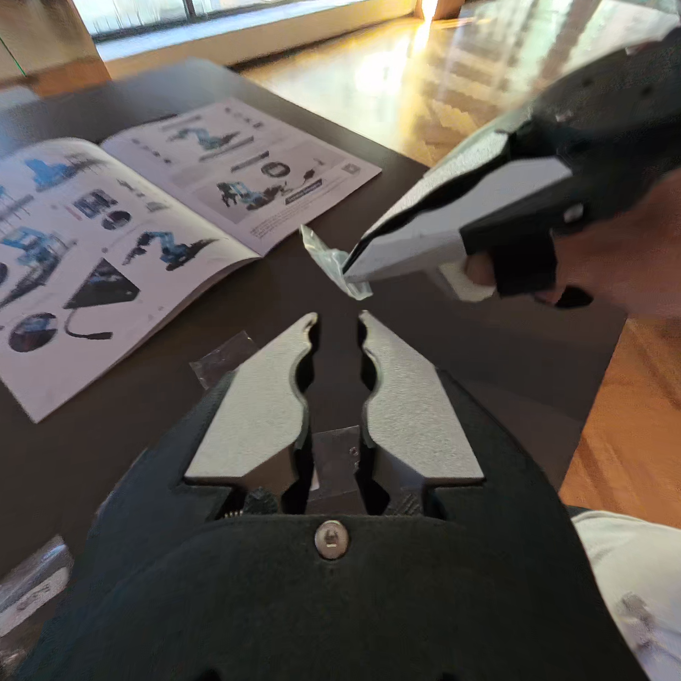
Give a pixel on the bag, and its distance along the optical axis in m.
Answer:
[326, 256], 0.158 m

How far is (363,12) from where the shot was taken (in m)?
3.803

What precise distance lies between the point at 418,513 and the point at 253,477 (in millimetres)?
36

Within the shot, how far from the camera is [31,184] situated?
11.28 inches

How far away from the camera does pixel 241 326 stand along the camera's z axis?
0.237m

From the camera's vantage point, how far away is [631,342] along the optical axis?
1.567 meters

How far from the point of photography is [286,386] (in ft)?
0.290

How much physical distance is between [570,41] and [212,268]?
22.135 feet

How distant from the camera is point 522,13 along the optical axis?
4.799m

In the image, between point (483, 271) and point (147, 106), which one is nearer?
point (483, 271)

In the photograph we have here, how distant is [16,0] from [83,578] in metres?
3.097

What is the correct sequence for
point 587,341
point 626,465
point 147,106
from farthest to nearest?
point 626,465, point 147,106, point 587,341

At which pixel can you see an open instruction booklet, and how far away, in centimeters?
(147, 221), 26.9 centimeters

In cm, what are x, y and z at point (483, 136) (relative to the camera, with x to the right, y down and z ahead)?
(7.3, -10.4, 14.6)

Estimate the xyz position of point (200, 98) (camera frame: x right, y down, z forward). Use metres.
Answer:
(-0.214, -0.371, 0.437)

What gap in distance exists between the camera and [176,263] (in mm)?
247

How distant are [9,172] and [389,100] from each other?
3.550 metres

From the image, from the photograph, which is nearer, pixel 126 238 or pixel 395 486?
pixel 395 486

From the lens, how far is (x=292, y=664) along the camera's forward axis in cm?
3.8
